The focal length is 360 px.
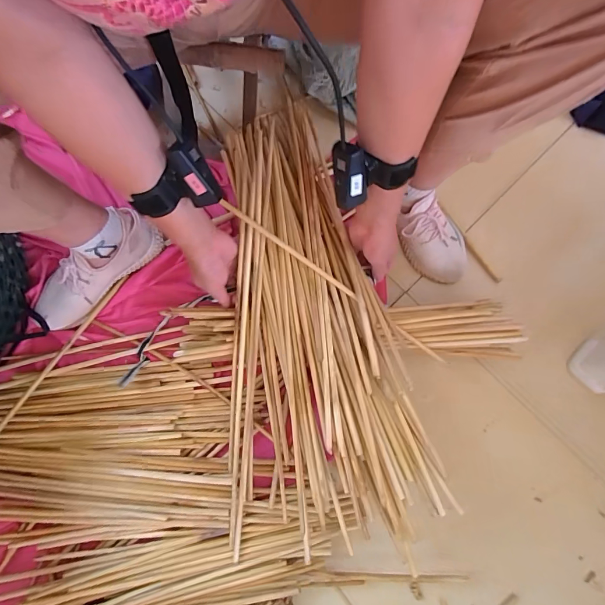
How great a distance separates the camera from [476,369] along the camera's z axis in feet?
2.01

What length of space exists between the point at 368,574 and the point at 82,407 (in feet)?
1.61

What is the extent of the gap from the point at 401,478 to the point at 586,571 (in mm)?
369

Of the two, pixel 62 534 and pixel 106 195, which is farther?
pixel 106 195

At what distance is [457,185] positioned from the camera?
2.126 feet

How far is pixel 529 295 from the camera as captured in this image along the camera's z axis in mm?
634

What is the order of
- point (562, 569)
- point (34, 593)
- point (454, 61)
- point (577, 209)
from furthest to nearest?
point (577, 209)
point (562, 569)
point (34, 593)
point (454, 61)

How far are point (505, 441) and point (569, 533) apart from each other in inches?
6.10

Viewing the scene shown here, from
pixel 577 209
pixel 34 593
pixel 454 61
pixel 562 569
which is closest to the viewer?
pixel 454 61

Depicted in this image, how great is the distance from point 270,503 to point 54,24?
0.58 m

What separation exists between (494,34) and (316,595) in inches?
27.99

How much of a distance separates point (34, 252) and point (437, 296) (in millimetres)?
724

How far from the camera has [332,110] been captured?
25.50 inches

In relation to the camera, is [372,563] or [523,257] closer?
[372,563]

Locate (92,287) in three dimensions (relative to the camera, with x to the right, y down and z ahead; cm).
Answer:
(-32.4, -2.4, 55.7)

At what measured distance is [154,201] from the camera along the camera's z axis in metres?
0.39

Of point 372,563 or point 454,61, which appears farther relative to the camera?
point 372,563

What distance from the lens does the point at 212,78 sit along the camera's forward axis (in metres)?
0.68

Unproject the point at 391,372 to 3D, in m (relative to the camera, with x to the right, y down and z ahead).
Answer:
(0.122, 0.096, 0.491)

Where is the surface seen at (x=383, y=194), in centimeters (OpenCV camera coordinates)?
(9.4, -12.4, 41.5)

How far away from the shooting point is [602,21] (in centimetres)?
25.3

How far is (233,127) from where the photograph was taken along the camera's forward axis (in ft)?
2.26

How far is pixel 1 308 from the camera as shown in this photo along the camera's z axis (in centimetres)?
53.4
